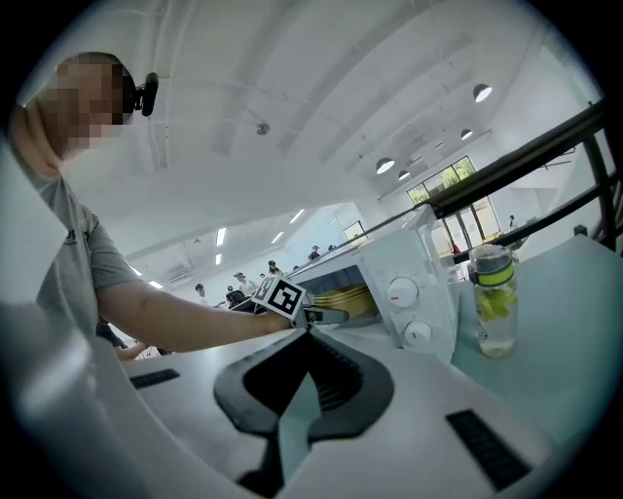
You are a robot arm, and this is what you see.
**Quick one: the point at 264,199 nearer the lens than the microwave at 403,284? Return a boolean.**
false

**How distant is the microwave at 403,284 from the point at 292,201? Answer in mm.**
Somewhere around 3142 mm.

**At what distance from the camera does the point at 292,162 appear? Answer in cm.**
334.0 cm.

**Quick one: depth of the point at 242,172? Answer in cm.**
Somewhere near 245.2 cm.

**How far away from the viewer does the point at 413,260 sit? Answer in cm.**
Its depth is about 16.2 cm.

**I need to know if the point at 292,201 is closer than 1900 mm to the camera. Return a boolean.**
false

